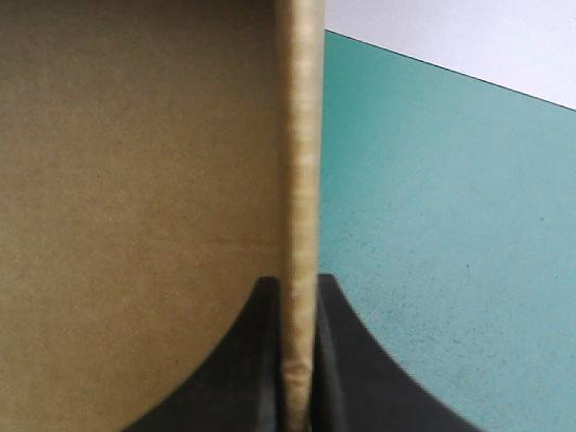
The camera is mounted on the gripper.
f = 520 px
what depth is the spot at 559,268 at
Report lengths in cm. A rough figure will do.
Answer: 48
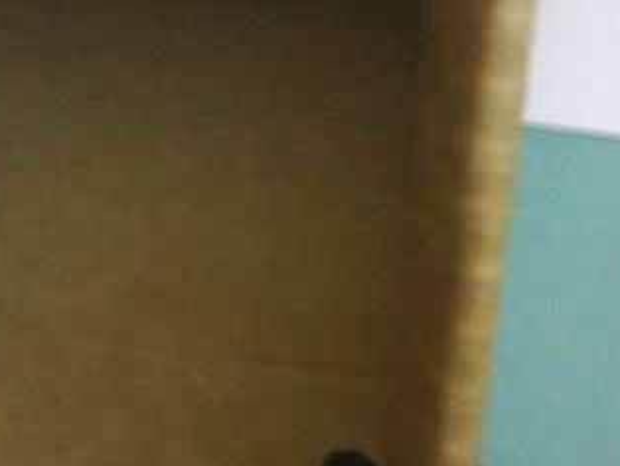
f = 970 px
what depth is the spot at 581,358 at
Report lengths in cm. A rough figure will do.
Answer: 47
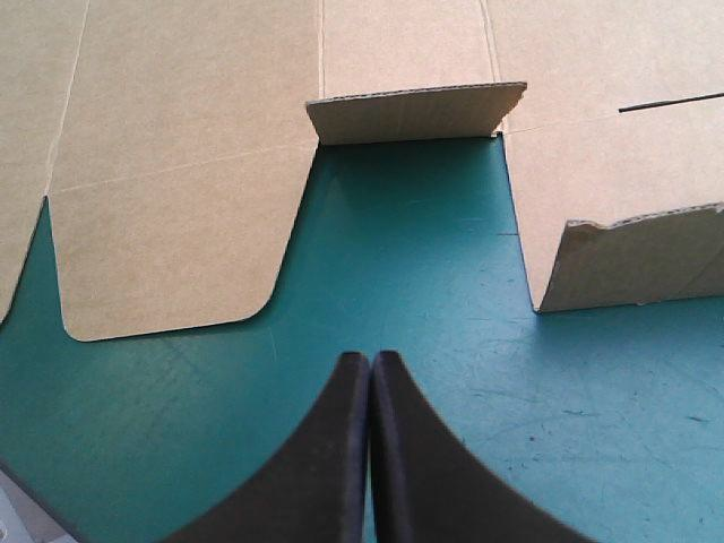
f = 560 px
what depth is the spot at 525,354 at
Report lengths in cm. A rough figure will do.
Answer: 26
